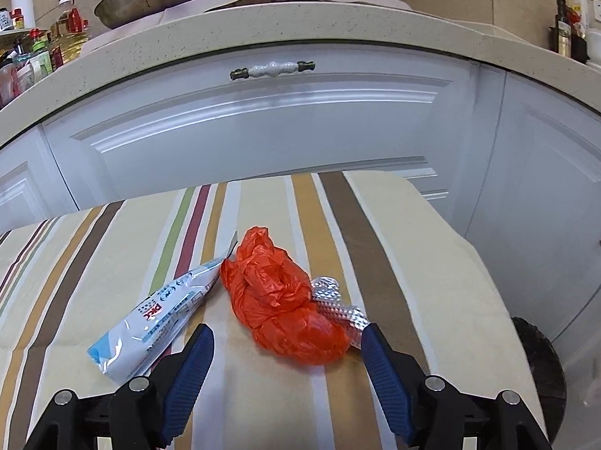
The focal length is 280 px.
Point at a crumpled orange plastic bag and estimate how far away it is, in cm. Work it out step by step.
Location: (283, 304)
Edges: (233, 254), (331, 364)
Apparent size = √((331 - 233)² + (364 - 254)²) = 147 px
Real size ≈ 7.7 cm
Distance from the camera = focal length × real size / apparent size = 280 × 7.7 / 147 = 14.7 cm
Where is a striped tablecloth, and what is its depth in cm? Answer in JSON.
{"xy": [62, 284], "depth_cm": 21.9}
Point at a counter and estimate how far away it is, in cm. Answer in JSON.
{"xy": [333, 26], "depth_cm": 28.5}
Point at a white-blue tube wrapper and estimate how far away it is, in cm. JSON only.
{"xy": [157, 318], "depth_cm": 15.4}
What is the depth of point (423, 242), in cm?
21.8
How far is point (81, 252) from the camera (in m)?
0.25
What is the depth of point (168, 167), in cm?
40.5
